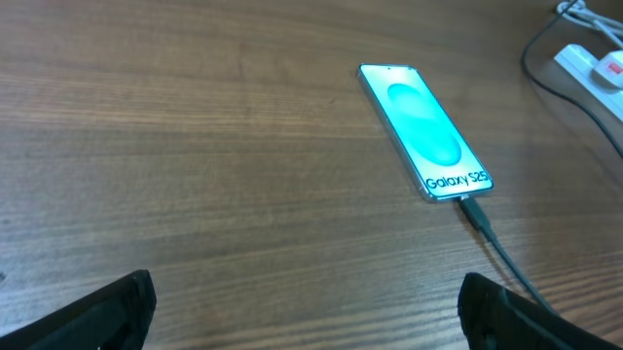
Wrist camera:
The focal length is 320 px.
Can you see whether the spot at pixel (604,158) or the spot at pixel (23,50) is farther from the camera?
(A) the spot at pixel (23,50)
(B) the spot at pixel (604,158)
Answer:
B
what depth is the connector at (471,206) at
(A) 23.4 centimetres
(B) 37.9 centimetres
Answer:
A
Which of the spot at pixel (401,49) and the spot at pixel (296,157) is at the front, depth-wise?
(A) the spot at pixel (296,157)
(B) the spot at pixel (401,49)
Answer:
A
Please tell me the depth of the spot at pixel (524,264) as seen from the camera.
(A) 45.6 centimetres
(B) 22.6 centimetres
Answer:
B
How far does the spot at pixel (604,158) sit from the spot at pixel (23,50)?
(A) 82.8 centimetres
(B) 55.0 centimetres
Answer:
B
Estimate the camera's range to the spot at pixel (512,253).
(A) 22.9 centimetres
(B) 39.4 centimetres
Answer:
A
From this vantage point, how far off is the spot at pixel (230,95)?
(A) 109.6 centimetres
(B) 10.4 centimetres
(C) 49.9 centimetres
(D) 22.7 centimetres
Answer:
D
